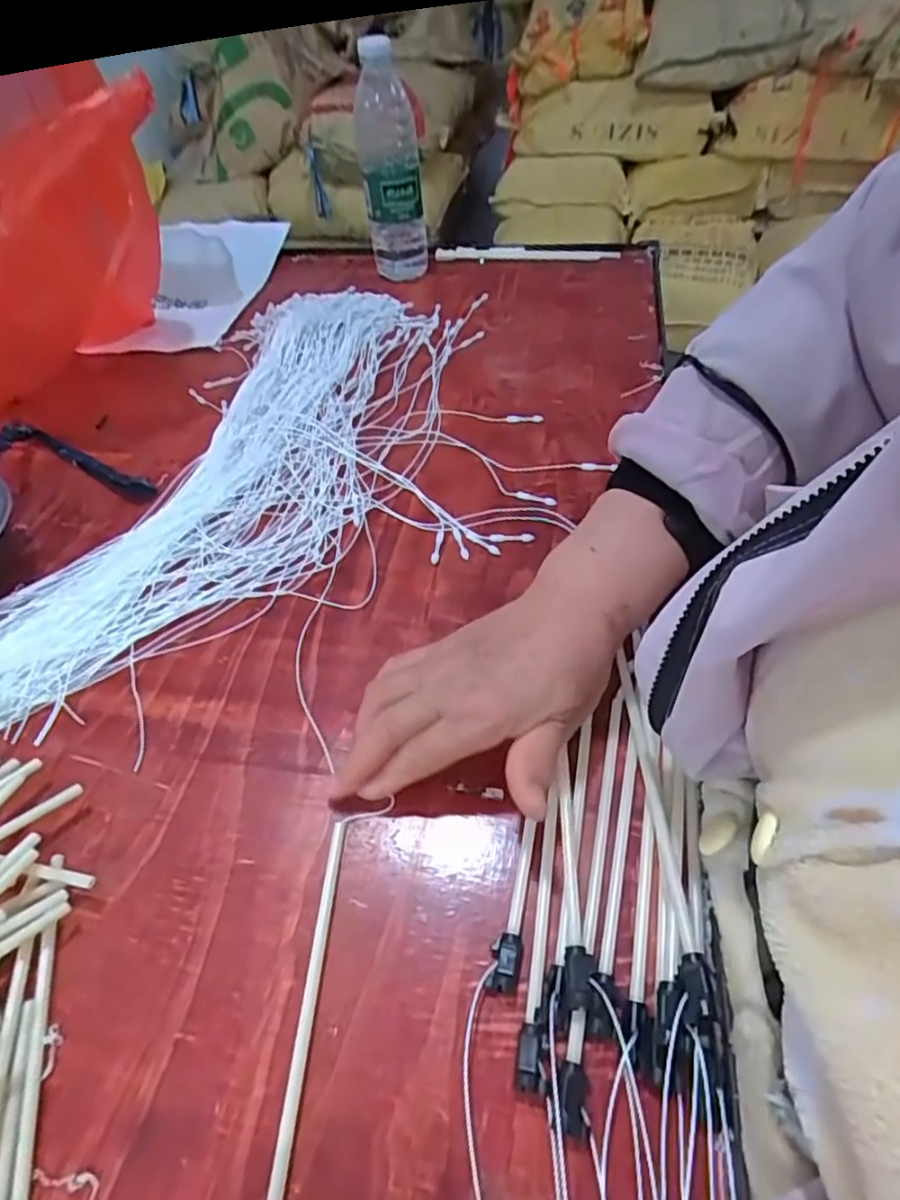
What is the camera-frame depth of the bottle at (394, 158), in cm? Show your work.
Edge pixels: (375, 34), (402, 281)
True size across the view ≈ 27.9 cm
Size in pixels = sqrt((402 - 375)^2 + (281 - 34)^2) = 248 px
Focal length ≈ 650 px
Depth = focal length * true size / size in pixels = 650 * 27.9 / 248 = 73.1 cm
